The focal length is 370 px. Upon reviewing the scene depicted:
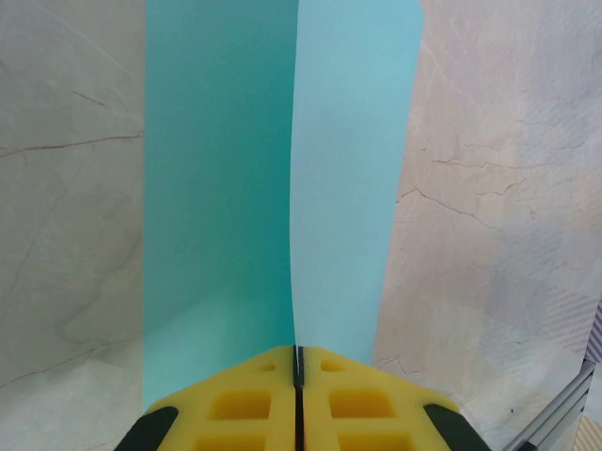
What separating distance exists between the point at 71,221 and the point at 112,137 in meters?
0.022

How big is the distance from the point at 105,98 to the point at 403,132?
11.2 cm

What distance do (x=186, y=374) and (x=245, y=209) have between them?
0.180ft

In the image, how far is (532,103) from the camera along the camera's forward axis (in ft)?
0.719

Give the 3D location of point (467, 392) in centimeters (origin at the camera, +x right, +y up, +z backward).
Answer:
(12.0, -11.6, -25.6)

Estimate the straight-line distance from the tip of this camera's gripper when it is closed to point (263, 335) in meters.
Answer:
0.039

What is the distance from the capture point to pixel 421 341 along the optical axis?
7.88 inches

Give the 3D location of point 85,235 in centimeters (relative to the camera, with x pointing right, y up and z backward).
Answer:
(-5.1, -0.2, -8.9)

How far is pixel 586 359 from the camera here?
482mm

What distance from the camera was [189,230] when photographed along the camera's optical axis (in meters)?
0.104

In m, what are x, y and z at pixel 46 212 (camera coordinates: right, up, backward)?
(-0.056, 0.003, -0.083)

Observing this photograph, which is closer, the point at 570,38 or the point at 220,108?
the point at 220,108

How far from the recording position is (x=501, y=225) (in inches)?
9.00

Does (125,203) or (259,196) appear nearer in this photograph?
(125,203)

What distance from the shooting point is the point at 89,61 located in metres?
0.081

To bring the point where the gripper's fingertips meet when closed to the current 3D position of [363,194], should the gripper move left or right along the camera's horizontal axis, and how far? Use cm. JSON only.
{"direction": "right", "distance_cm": 2.6}

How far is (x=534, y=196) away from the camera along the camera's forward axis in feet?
0.825

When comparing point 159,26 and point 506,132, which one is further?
point 506,132

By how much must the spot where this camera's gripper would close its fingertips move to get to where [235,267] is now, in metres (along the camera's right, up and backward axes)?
(-0.020, 0.022, -0.024)

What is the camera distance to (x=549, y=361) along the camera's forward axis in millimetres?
370

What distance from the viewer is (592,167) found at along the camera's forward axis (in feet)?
1.030

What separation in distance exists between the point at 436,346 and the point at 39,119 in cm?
21.2

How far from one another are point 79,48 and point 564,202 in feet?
1.107

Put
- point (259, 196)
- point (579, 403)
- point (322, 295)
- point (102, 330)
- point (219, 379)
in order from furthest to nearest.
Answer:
point (579, 403), point (322, 295), point (259, 196), point (102, 330), point (219, 379)

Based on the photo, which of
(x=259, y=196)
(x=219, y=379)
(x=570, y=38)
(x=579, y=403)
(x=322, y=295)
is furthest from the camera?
(x=579, y=403)

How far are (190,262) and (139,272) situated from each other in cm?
1.4

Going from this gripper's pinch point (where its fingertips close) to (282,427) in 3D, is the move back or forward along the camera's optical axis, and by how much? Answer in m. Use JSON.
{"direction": "back", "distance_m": 0.035}
